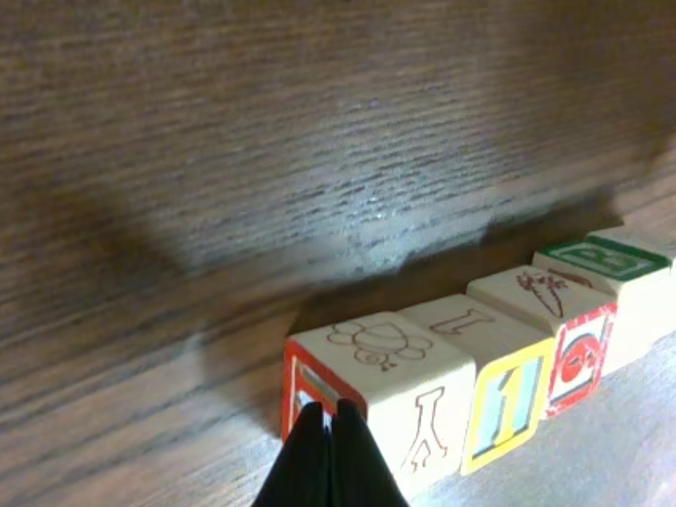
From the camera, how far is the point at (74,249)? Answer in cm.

approximately 8.6 centimetres

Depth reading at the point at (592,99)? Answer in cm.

approximately 16.1 centimetres

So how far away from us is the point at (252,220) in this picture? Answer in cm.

approximately 10.4 centimetres

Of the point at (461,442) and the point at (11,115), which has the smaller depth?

the point at (11,115)

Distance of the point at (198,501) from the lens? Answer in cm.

approximately 11.7 centimetres

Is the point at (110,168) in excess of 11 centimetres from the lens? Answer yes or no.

no

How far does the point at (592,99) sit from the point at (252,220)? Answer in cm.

approximately 12.0 centimetres

